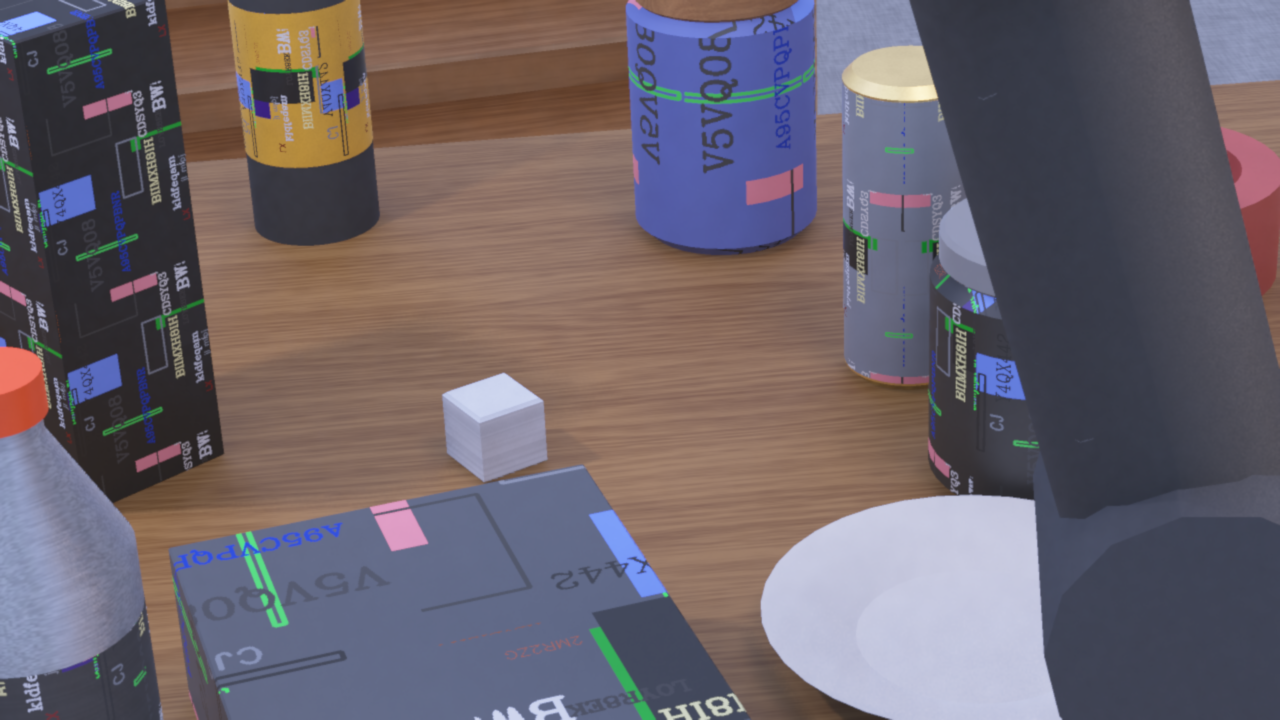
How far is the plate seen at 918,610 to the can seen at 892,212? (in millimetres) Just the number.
187
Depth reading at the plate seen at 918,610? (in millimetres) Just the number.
955
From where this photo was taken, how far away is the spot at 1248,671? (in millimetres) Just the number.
696
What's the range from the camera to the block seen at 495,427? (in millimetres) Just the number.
1048
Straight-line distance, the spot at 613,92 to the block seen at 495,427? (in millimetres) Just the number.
1703
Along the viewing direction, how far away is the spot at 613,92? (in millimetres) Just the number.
2725
